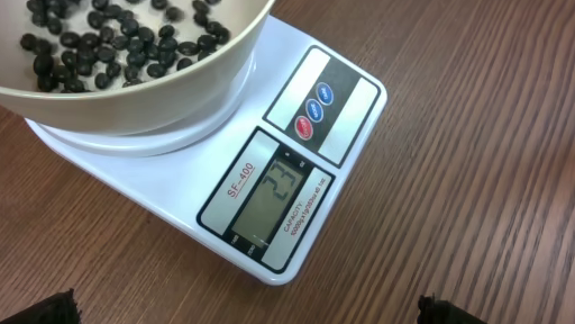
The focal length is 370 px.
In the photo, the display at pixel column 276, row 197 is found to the right of the gripper.
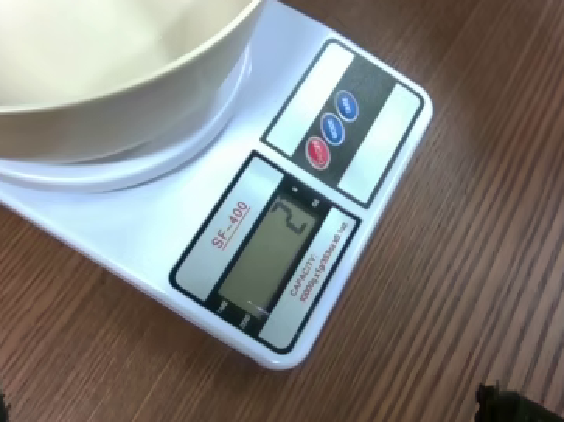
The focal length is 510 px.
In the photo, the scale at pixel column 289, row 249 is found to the right of the gripper.
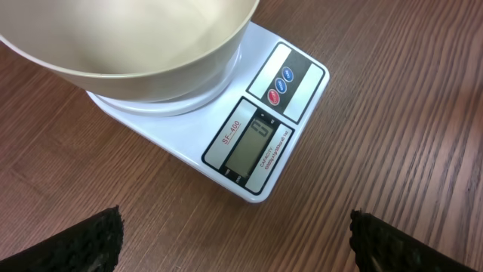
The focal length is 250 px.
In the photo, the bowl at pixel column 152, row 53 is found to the left of the gripper.
